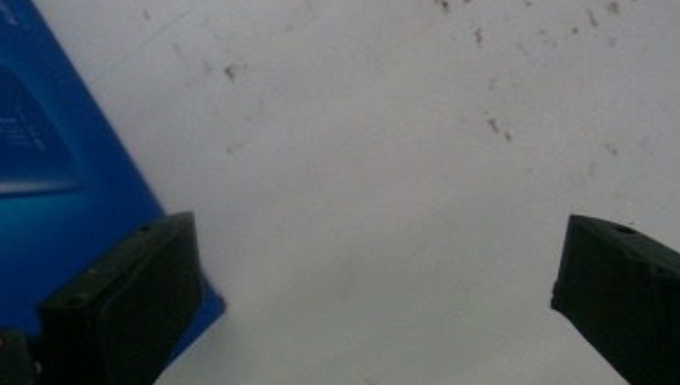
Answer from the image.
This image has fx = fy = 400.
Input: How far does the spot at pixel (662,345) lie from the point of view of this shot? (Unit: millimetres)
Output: 68
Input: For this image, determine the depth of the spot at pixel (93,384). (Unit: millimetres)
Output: 59
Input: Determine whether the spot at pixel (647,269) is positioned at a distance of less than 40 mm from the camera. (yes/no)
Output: no
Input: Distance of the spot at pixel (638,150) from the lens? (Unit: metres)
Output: 0.201
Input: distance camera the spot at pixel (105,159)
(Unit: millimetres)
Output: 215
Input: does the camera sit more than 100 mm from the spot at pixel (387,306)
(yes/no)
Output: yes
